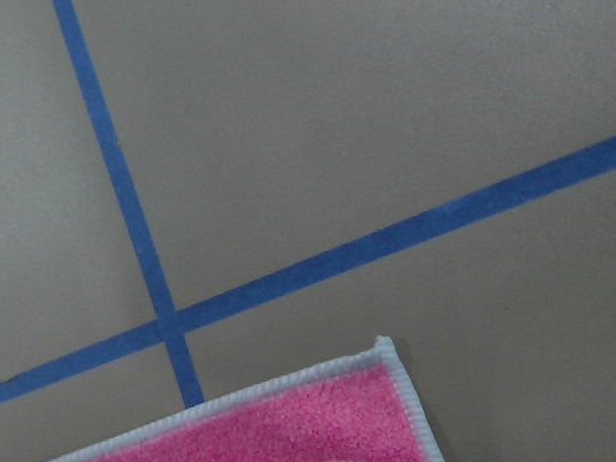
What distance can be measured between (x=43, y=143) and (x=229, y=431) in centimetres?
15.9

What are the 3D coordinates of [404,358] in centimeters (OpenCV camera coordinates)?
(3.6, 4.7, 20.2)

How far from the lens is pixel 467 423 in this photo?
0.635 feet

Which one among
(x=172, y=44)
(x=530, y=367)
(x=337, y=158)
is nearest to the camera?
(x=530, y=367)

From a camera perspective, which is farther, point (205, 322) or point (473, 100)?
point (205, 322)

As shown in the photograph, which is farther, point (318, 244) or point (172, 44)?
point (172, 44)

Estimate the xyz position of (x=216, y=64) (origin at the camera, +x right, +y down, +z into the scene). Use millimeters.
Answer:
(-38, -70, 230)

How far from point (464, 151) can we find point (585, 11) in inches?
2.37

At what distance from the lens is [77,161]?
0.25 meters

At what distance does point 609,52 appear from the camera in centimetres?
18.0

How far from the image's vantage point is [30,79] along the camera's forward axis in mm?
265

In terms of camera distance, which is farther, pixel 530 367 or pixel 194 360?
pixel 194 360

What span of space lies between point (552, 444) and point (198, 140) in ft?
0.58

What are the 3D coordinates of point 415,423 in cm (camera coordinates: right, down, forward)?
(3.9, 7.1, 19.9)

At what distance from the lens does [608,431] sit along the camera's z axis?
0.585ft

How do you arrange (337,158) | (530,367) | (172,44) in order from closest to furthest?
(530,367) → (337,158) → (172,44)

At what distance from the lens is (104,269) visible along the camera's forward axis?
0.812 ft

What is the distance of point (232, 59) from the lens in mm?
228

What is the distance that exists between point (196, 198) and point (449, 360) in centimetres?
12.1

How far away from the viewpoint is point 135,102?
0.800ft

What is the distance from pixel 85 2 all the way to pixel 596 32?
21.5cm

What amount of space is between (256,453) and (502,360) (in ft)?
0.34

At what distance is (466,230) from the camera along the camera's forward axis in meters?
0.20
